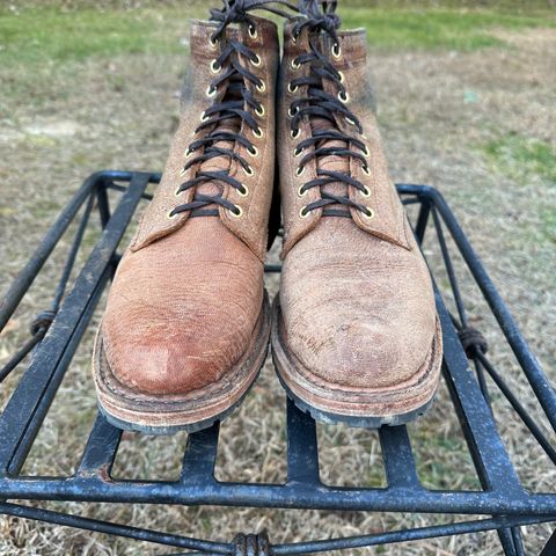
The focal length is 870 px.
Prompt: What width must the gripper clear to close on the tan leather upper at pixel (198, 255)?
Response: About 0.085 m

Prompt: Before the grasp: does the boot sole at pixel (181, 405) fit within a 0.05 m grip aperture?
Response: No

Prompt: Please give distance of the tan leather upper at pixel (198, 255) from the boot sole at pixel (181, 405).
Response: About 0.113 m

